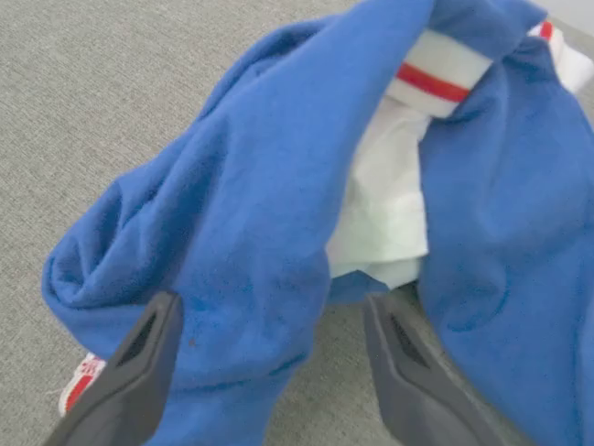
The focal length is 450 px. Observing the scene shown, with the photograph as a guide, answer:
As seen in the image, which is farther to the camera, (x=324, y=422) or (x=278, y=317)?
(x=324, y=422)

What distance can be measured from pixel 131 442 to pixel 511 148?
4.91 inches

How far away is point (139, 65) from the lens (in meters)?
0.238

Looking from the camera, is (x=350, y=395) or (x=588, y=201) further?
(x=350, y=395)

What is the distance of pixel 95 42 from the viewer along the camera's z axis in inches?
9.69

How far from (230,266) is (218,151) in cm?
2.8

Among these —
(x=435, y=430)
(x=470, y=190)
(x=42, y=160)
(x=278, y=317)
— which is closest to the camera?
(x=435, y=430)

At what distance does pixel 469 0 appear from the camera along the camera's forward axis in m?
0.105

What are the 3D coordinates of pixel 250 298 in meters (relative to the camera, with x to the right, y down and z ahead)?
(-0.011, 0.018, 0.108)

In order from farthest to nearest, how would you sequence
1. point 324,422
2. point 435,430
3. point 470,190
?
point 324,422, point 470,190, point 435,430

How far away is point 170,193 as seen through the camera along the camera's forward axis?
4.28 inches

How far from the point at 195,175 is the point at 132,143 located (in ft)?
0.382

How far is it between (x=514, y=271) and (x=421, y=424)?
85 millimetres

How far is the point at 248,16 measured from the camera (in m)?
0.271

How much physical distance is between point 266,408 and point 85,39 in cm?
22.3

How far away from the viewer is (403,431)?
81mm

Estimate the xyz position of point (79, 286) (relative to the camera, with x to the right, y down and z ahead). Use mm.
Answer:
(-60, 17, 121)

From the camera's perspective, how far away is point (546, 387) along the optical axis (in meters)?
0.138

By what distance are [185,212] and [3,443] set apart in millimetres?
121

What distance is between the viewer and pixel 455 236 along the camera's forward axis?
0.131m

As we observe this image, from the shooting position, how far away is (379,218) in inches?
4.94

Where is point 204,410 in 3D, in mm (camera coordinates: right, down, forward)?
(-25, 51, 119)

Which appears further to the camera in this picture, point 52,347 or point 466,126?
point 52,347
